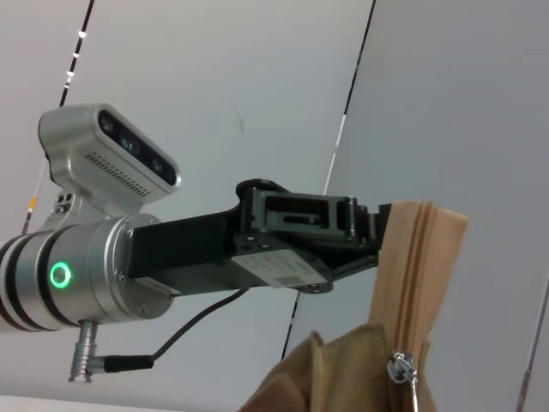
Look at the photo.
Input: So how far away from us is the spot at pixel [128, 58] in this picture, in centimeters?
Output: 71.6 cm
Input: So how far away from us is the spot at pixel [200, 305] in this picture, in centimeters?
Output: 79.8 cm
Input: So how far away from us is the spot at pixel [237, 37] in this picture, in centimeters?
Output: 79.5 cm
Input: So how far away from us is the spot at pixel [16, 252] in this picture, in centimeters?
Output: 32.6 cm
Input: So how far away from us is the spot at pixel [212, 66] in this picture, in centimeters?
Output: 77.7 cm
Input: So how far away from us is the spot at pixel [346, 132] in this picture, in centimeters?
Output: 91.1 cm
